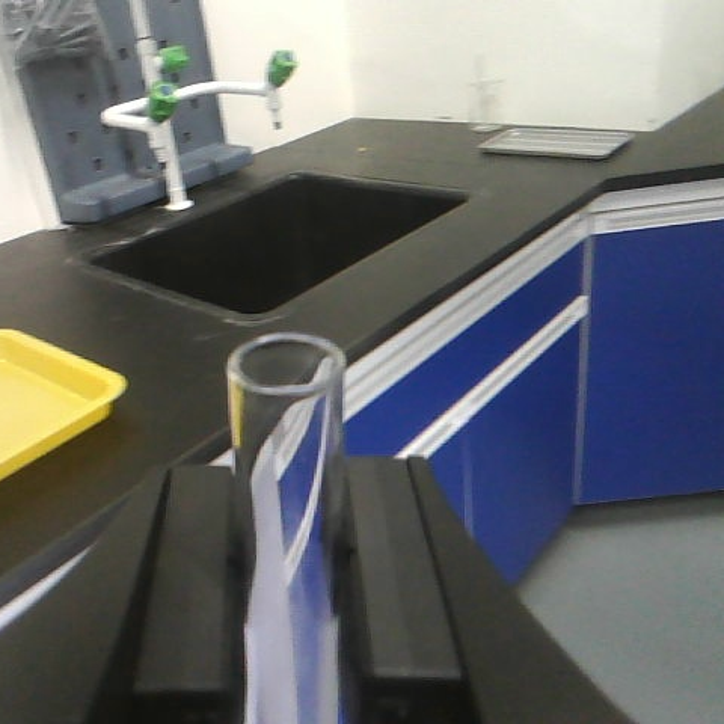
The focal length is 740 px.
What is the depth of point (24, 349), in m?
0.832
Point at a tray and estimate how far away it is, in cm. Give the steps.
Location: (524, 142)
Endpoints: (489, 140), (622, 146)
Size in pixels = sqrt((622 - 489)**2 + (146 - 140)**2) = 133 px
Physical size ~ 24.3 cm
Depth = focal length * physical size / size in pixels = 740 * 24.3 / 133 = 135.2 cm
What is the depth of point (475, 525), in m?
1.199
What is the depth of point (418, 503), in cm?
10.8
